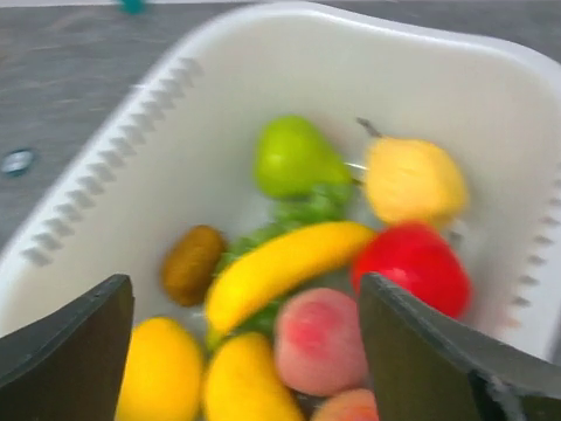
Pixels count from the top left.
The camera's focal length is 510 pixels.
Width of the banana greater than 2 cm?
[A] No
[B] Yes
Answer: B
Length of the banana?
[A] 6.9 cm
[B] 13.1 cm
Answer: B
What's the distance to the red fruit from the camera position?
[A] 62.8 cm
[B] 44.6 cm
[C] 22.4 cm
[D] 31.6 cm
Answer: D
